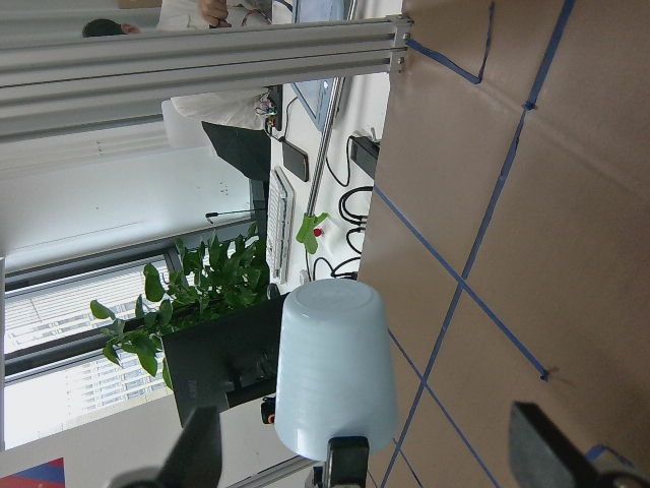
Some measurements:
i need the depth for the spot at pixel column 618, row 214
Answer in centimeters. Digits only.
40.9

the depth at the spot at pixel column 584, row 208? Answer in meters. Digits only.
0.437

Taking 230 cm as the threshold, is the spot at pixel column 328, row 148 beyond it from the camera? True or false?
false

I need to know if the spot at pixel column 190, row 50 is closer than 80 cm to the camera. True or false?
true

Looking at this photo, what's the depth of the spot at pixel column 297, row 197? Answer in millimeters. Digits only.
1320

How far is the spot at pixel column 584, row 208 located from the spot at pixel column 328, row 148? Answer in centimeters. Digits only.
69.3

